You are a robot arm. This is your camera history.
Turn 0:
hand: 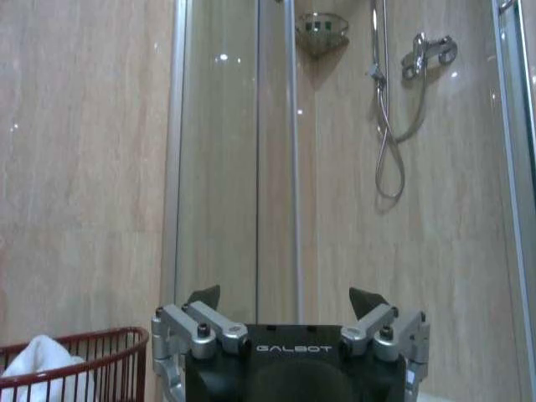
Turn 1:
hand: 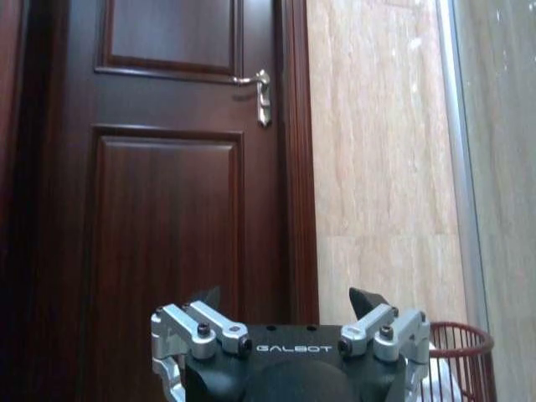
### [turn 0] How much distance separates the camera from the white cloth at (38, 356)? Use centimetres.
Depth: 53.2 centimeters.

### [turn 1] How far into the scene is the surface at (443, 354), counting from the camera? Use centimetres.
Its depth is about 52.6 centimeters.

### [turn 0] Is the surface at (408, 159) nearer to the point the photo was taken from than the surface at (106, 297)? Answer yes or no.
No.

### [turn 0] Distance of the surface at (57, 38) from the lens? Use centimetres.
Estimated at 67.1 centimeters.

